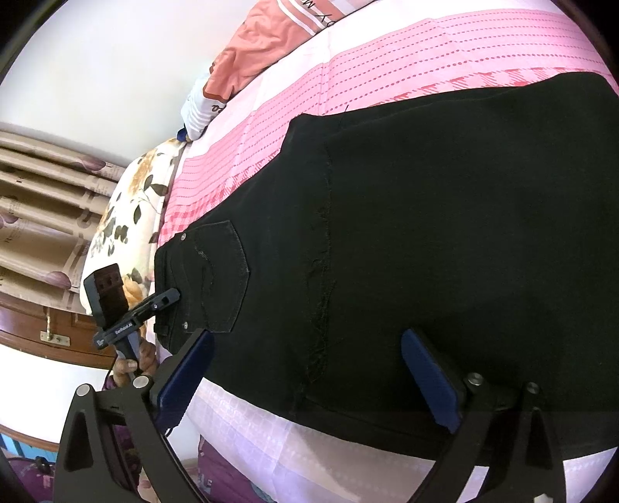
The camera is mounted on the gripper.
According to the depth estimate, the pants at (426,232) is 0.106 meters from the camera.
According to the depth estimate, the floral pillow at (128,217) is 0.536 meters from the camera.
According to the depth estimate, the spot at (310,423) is 0.123 meters from the camera.
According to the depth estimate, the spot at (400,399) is 0.097 meters from the camera.
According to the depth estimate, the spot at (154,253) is 0.538 meters from the camera.
